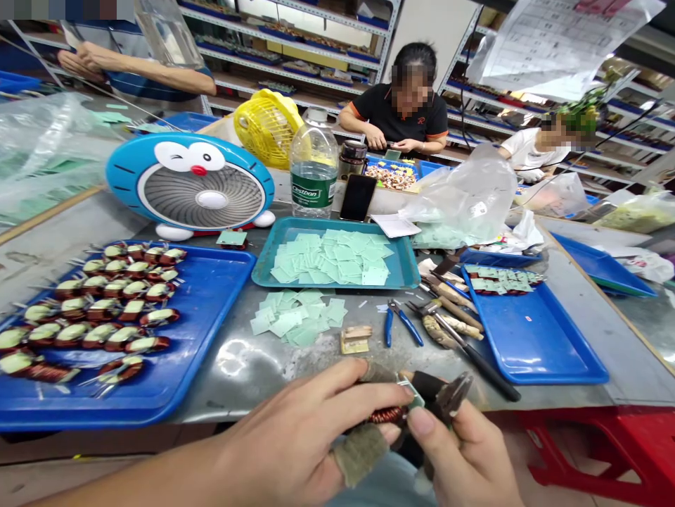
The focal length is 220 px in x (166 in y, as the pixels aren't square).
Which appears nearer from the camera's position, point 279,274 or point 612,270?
point 279,274

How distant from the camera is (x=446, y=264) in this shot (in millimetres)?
491

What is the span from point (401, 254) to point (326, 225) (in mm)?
218

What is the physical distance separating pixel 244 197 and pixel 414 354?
513 millimetres

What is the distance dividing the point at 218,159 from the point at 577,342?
0.888 m

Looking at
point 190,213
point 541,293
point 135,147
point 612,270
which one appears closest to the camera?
point 135,147

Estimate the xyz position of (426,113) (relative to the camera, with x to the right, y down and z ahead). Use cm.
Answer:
(42.1, -87.9, 97.7)

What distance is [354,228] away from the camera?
596mm

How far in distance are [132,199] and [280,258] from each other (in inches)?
10.18

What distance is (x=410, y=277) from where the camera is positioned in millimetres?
473

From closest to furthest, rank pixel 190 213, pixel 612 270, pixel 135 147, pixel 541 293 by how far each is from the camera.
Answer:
pixel 135 147 → pixel 190 213 → pixel 541 293 → pixel 612 270

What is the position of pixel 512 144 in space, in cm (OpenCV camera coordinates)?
(95.1, -79.0, 105.7)

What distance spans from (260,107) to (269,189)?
31.1 centimetres

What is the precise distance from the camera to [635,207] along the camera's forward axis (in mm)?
635

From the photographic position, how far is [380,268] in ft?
1.643

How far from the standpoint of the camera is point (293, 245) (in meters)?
0.534

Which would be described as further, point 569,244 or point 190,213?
point 569,244

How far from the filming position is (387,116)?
3.383ft

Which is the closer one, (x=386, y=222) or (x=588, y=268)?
(x=386, y=222)

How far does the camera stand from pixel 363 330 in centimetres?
37.1

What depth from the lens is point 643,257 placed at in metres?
0.624

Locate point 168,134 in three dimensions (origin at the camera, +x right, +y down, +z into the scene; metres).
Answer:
(-0.244, -0.234, 0.372)

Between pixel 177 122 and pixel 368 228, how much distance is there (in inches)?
36.40
